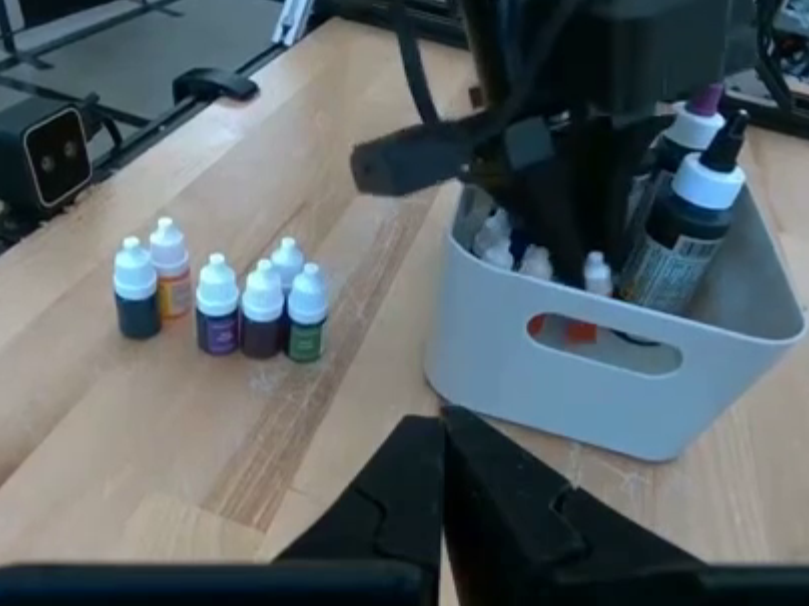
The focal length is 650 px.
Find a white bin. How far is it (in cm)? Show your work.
Location: (627, 397)
Edge pixels: (436, 322), (806, 330)
Size in pixels = √((806 − 436)² + (330 − 322)²) = 370 px
Physical size ≈ 13.5 cm
Distance from the camera = focal length × physical size / size in pixels = 650 × 13.5 / 370 = 23.7 cm
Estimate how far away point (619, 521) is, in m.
0.067
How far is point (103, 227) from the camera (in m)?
0.350
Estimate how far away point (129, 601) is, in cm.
3.5
